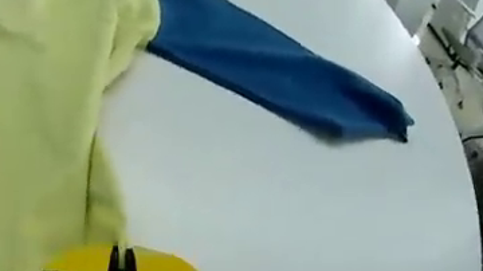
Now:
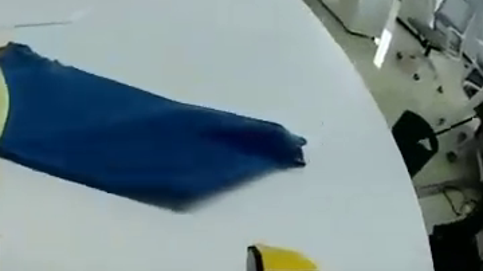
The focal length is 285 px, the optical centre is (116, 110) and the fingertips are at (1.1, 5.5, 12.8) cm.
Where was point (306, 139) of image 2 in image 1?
[413, 120]
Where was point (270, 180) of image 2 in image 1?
[382, 146]
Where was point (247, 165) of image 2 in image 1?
[371, 127]
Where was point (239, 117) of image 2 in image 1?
[369, 83]
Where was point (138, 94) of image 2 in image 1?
[281, 35]
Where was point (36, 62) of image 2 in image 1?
out of view
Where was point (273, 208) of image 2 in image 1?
[393, 170]
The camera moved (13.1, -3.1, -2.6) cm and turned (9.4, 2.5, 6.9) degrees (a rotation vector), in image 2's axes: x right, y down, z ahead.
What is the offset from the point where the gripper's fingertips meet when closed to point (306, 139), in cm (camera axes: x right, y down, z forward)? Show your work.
Same point in image 1: (413, 120)
Lens distortion: too large to triangulate
Estimated depth: about 20.6 cm
Right of the camera: about 16.4 cm
Down from the camera: about 2.4 cm
Offset = (right, down, depth) - fingertips = (16.4, 2.4, 20.6) - (1.1, 5.5, 12.8) = (15.3, -3.1, 7.8) cm
If I closed now, would that point be between the fingertips? no
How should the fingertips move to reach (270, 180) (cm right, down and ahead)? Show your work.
Same point in image 1: (382, 146)
Lens distortion: too large to triangulate
Estimated depth: about 18.7 cm
Right of the camera: about 11.5 cm
Down from the camera: about 5.2 cm
Offset = (right, down, depth) - fingertips = (11.5, 5.2, 18.7) - (1.1, 5.5, 12.8) = (10.4, -0.3, 5.9) cm
If I closed now, would that point be between the fingertips? no
